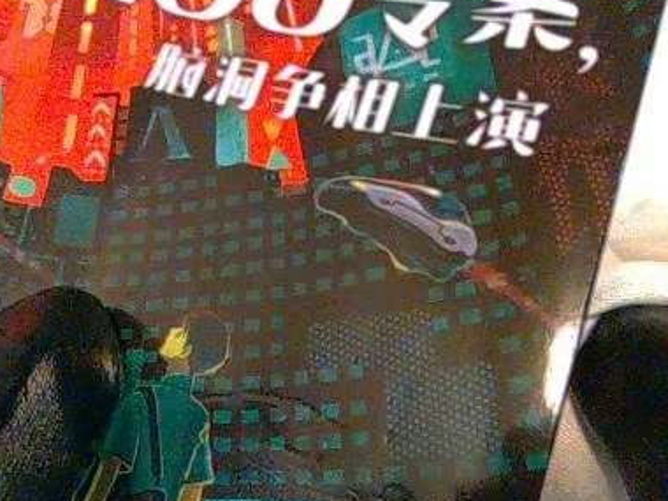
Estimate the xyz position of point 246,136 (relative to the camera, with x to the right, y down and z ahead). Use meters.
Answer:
(-0.013, -0.017, 0.109)

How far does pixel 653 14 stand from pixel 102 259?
0.09 m

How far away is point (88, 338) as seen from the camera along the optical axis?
0.09 m

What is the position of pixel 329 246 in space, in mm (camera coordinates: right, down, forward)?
(-1, 0, 102)

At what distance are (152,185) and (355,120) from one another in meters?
0.03

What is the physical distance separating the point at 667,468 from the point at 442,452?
0.03 m

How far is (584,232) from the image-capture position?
0.10 meters

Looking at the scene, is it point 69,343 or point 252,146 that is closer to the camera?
point 69,343

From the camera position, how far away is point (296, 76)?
0.11 m

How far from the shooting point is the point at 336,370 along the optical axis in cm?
9.6

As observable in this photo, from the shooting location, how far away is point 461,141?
4.04 inches

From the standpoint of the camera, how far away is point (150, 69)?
11.3 cm

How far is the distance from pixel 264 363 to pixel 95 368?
0.02 m

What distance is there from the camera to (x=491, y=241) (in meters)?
0.10

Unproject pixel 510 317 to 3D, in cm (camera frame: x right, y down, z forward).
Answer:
(2.3, 0.9, 9.5)

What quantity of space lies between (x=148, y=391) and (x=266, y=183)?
0.04 m

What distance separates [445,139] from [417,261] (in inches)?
0.72

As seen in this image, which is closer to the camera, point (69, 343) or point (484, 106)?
point (69, 343)

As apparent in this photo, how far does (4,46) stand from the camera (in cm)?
11.7

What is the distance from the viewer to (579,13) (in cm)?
10.6
